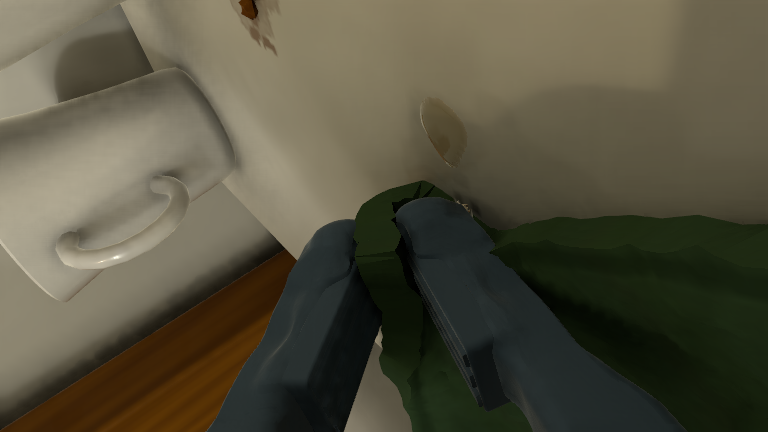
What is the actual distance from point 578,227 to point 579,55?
2.6 centimetres

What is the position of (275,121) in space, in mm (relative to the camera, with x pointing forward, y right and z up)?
(191, -37, 32)

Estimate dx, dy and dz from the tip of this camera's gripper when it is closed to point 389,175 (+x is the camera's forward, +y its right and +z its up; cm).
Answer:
(1.5, -0.1, 1.7)

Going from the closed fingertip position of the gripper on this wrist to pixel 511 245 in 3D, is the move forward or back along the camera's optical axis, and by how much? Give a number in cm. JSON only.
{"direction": "back", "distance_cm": 2.9}

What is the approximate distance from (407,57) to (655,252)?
2.23 inches

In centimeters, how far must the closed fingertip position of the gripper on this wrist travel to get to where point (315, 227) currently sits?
10.5

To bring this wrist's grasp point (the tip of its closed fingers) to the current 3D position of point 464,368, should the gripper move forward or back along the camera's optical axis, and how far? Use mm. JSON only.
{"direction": "back", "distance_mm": 34}

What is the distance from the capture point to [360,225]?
11.1 centimetres

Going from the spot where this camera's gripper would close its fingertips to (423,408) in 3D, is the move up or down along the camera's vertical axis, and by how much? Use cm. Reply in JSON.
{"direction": "down", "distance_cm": 4.1}

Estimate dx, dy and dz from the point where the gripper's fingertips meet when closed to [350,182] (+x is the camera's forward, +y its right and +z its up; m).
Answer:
(0.040, -0.012, 0.017)

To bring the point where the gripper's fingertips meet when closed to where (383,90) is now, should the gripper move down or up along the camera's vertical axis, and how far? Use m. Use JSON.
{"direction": "up", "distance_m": 0.033}

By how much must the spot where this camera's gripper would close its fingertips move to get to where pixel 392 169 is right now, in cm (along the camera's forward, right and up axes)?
(1.2, 0.0, 1.8)

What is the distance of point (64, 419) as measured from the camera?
374mm

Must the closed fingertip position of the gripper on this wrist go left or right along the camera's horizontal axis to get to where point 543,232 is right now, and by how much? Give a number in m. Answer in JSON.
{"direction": "right", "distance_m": 0.023}

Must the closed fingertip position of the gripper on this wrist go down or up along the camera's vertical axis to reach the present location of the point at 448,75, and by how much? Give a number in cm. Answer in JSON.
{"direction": "up", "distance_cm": 3.1}

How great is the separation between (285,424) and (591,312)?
0.051 meters

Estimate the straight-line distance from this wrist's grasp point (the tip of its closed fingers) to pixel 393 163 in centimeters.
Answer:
2.2

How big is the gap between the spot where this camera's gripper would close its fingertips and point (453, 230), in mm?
22

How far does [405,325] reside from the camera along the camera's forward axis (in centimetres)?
11.1

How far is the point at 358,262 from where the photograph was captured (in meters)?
0.104
